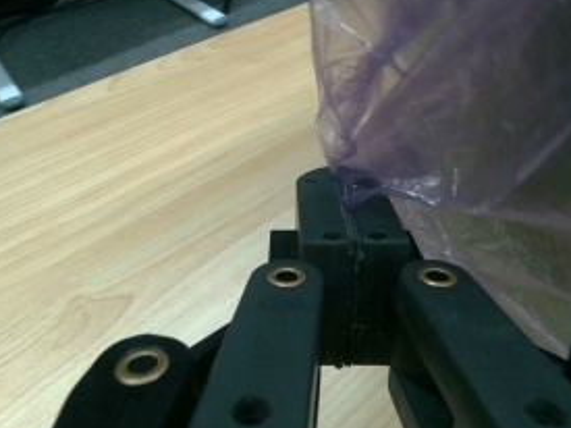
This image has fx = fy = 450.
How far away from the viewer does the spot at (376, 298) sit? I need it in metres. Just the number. 0.087
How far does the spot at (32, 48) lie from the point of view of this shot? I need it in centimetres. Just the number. 160.6
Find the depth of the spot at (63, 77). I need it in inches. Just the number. 58.4
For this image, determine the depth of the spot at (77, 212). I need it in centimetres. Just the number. 25.1
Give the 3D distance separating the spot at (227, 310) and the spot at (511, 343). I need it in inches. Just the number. 6.4
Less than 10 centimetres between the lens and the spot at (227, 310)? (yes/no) no
